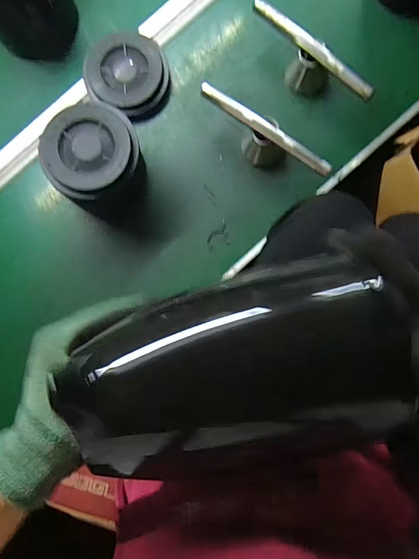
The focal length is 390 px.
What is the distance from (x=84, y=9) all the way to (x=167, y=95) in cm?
19.3

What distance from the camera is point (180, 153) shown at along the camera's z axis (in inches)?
22.73

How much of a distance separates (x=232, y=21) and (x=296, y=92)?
0.14 metres

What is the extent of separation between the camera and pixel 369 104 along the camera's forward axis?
1.831 ft

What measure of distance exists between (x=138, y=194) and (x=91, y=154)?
101 mm

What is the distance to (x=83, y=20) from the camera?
1.969 ft

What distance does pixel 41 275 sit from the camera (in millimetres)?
596

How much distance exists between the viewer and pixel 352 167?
0.56 metres

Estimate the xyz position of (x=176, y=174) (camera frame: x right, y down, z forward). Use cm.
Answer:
(-5.0, -15.6, 57.3)

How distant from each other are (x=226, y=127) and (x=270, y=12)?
0.15 meters

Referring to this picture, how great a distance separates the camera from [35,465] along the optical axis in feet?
0.80

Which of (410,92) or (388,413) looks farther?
(410,92)

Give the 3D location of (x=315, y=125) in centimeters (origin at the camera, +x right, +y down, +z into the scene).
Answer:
(15.7, -22.7, 57.2)

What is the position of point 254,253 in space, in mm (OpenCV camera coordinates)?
(62, -35, 530)

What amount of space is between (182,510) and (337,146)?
1.635 ft

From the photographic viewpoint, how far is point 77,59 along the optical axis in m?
0.61

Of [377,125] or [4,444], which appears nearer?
[4,444]

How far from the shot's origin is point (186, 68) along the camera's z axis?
585 millimetres

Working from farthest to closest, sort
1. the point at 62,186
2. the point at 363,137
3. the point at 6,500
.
the point at 363,137
the point at 62,186
the point at 6,500

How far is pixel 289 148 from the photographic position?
507 mm

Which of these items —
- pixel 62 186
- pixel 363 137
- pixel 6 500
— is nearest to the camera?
pixel 6 500

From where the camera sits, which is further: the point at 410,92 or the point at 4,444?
the point at 410,92

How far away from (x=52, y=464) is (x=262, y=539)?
0.14m
